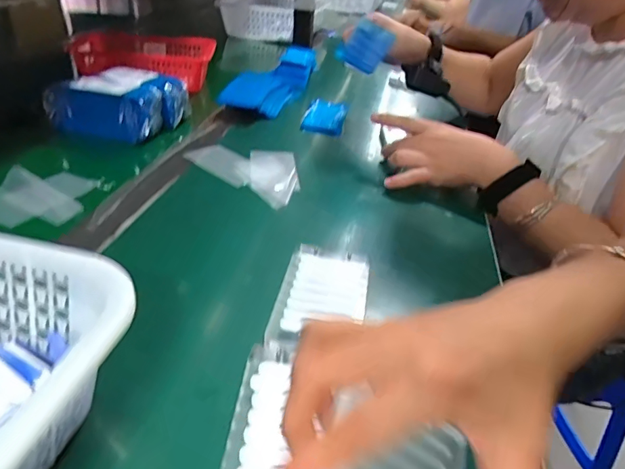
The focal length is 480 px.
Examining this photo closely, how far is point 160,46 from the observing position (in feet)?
2.826

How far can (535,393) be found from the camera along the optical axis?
20.2 centimetres

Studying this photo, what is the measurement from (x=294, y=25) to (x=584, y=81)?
0.724 m

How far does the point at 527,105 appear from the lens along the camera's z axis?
0.623 meters

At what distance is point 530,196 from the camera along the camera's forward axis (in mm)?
518

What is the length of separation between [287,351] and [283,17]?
1.001 meters

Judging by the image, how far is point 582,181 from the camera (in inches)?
20.10

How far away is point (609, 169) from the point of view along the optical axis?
49.3cm

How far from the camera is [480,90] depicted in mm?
867

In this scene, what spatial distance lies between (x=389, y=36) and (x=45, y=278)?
0.516 meters

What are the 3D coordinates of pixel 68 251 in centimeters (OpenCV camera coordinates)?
(-13.8, 0.9, 27.7)

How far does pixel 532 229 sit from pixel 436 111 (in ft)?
1.396

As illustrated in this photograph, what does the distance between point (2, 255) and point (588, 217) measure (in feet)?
1.657

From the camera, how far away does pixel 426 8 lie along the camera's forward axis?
1682 mm

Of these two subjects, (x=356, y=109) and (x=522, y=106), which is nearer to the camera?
(x=522, y=106)

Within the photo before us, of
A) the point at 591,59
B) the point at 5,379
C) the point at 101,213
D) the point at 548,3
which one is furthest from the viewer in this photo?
the point at 548,3

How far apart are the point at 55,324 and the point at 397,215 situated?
1.206 feet

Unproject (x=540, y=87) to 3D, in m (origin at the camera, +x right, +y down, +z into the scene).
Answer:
(0.293, -0.188, 0.604)

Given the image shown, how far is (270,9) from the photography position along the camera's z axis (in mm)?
1116

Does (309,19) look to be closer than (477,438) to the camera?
No

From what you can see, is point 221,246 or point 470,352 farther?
point 221,246

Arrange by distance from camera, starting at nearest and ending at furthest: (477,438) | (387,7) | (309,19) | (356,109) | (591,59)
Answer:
(477,438)
(591,59)
(356,109)
(309,19)
(387,7)

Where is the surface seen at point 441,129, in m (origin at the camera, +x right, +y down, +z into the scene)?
(0.151, -0.121, 0.552)
